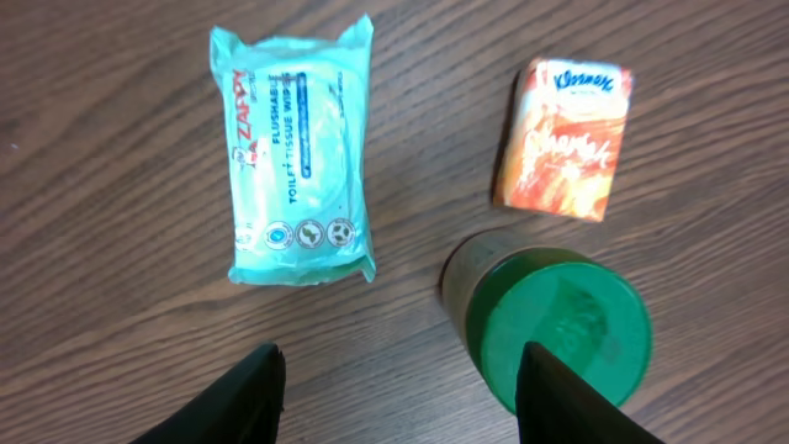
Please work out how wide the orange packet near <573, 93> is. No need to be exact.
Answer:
about 5 centimetres
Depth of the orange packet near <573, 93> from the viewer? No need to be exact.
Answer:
about 19 centimetres
